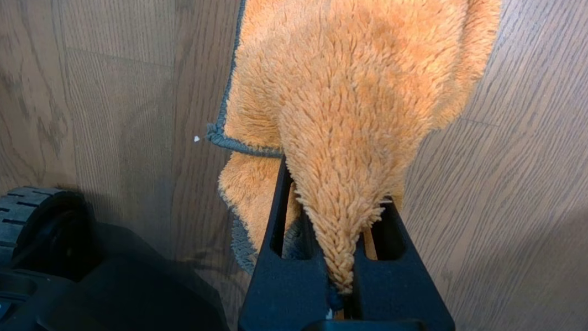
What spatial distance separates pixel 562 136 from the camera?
383mm

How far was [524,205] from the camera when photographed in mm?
421

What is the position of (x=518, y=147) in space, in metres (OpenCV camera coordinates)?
(0.252, -0.020, 0.392)

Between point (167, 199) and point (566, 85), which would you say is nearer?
point (566, 85)

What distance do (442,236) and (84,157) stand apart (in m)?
0.474

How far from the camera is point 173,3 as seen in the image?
36.6 centimetres

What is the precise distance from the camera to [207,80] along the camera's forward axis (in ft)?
1.302

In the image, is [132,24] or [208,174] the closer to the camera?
[132,24]

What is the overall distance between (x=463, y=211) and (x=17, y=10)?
22.23 inches

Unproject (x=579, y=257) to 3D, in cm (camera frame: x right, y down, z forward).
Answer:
(36.6, 11.8, 44.5)

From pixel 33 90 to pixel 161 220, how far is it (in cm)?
22.2

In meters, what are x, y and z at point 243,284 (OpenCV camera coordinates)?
(-0.074, 0.176, 0.523)

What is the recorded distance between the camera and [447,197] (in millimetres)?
426

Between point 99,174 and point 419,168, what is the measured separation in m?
0.409

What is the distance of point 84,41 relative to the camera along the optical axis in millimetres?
395

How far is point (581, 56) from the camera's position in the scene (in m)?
0.347

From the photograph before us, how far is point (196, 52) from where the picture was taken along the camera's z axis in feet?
1.263

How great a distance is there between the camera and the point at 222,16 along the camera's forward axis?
0.365 meters

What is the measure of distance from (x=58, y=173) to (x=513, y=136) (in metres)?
0.568

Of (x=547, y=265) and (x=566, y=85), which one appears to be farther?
(x=547, y=265)

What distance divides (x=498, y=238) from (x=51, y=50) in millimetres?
586
